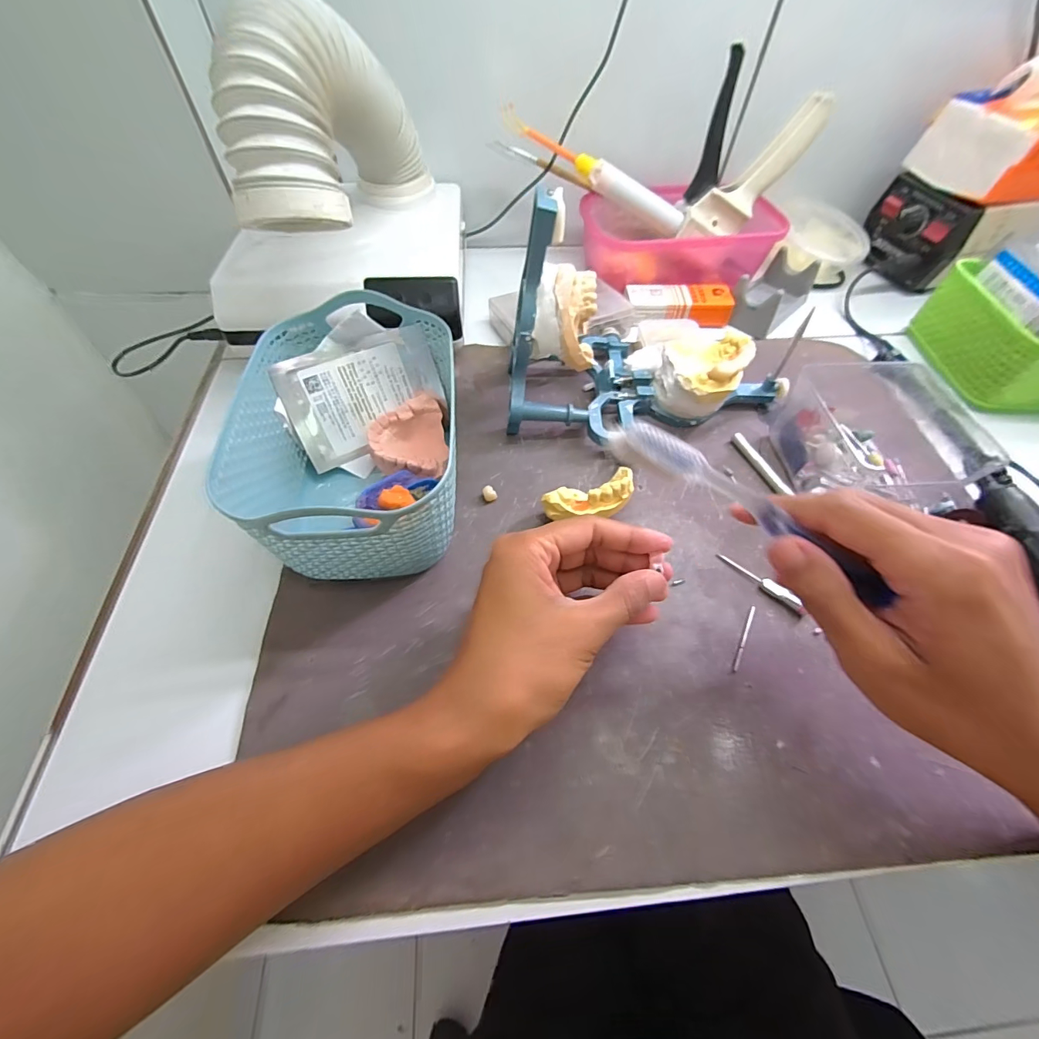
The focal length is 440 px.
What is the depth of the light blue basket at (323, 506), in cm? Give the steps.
Endpoints: (342, 292), (342, 581)
True size: about 18.4 cm
Apparent size = 581 - 292 = 289 px
Depth = focal length * true size / apparent size = 440 * 18.4 / 289 = 28.0 cm
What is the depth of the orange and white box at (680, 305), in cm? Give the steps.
Endpoints: (630, 303), (735, 303)
True size: about 10.2 cm
Apparent size = 735 - 630 = 105 px
Depth = focal length * true size / apparent size = 440 * 10.2 / 105 = 42.7 cm
